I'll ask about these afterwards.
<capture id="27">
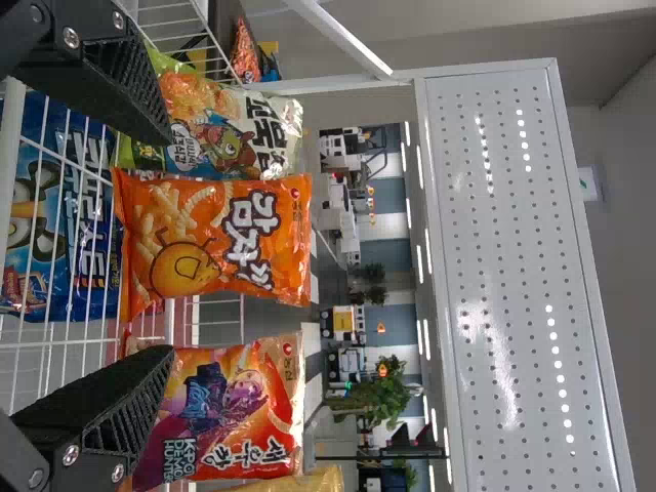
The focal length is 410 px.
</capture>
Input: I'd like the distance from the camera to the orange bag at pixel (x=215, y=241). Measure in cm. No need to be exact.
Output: 45 cm
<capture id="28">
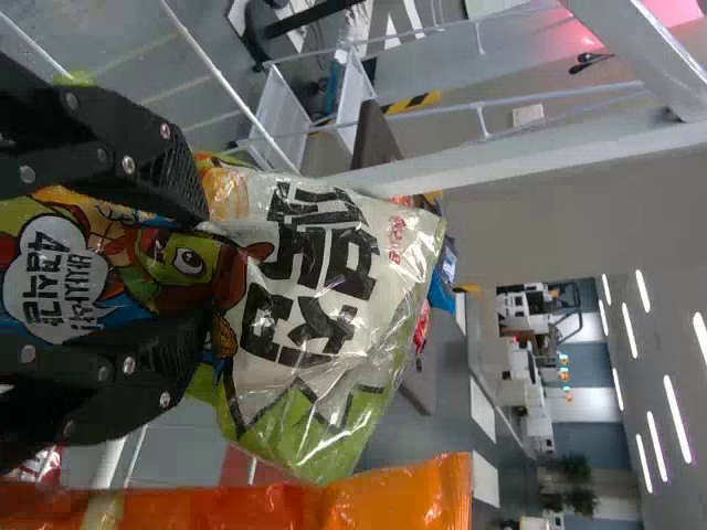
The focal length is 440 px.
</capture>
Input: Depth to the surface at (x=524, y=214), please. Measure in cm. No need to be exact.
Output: 175 cm
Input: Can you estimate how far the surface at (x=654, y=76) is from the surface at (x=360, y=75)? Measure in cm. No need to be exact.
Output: 202 cm
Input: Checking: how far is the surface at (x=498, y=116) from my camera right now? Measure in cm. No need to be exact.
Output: 178 cm
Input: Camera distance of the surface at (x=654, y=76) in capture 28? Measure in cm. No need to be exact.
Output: 17 cm
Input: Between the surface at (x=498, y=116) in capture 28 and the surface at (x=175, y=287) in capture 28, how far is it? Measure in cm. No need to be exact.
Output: 184 cm
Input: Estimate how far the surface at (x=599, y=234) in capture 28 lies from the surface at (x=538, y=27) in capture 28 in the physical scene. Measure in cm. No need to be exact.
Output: 94 cm
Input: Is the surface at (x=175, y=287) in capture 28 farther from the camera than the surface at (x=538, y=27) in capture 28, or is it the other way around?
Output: the surface at (x=538, y=27) in capture 28
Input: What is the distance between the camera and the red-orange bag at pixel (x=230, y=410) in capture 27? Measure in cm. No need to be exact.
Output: 41 cm
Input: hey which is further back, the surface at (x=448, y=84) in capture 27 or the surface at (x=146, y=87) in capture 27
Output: the surface at (x=448, y=84) in capture 27
